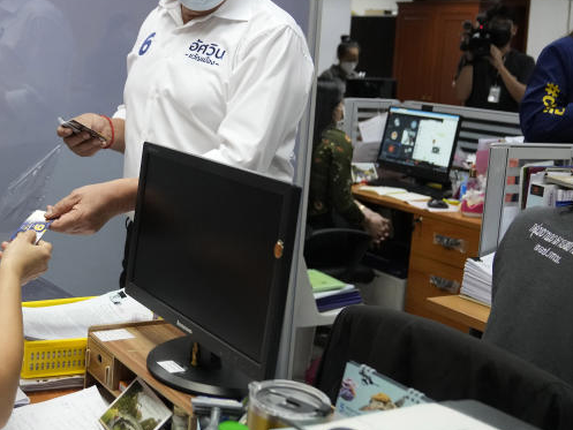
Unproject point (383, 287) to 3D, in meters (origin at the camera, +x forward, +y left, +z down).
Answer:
(4.19, -0.46, 0.35)

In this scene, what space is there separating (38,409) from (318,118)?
8.78 feet

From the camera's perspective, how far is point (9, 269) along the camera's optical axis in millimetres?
1278

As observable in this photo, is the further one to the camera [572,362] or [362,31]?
[362,31]

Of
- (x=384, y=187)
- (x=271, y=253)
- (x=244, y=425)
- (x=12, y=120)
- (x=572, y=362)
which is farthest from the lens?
(x=384, y=187)

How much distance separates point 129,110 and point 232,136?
0.40 meters

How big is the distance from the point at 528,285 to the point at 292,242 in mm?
670

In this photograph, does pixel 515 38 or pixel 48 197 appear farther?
pixel 515 38

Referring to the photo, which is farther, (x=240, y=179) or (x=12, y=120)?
(x=12, y=120)

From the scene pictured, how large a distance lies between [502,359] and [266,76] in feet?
2.49

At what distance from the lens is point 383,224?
157 inches

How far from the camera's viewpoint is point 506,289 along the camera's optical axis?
1.71 metres

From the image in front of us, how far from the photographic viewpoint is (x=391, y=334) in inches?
49.0

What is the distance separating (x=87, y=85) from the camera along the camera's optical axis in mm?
2574

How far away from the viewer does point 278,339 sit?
1.23 metres

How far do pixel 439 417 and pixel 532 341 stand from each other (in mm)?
859

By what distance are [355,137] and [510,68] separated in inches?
56.3

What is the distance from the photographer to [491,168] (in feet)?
8.94

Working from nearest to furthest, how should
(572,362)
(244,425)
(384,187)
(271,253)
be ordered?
(244,425) → (271,253) → (572,362) → (384,187)

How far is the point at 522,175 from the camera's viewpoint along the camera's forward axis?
2775 millimetres

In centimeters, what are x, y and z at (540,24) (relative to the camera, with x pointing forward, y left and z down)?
(864, -250, -190)

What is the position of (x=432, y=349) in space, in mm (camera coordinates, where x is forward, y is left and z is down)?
(1201, -198, 184)

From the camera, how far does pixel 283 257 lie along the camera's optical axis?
1.19 metres
